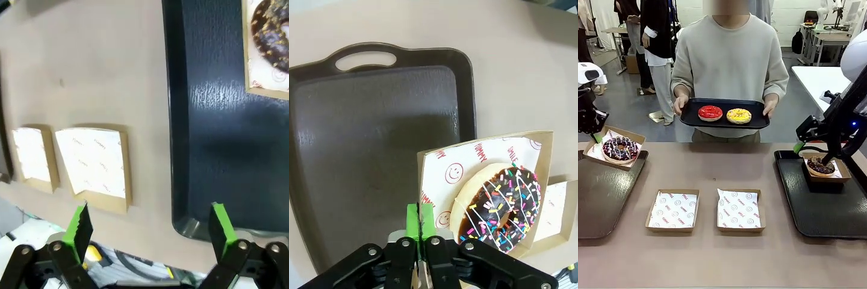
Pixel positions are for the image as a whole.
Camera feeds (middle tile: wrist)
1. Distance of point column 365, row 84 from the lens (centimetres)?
Approximately 29.4 centimetres.
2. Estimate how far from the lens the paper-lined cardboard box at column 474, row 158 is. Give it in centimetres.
Approximately 16.4 centimetres.
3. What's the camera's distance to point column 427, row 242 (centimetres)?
Approximately 9.8 centimetres.
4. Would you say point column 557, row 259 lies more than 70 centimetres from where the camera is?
No.
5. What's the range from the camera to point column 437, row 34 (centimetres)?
Approximately 30.1 centimetres.
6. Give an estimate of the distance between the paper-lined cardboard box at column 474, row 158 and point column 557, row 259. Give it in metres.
Approximately 0.463 metres.
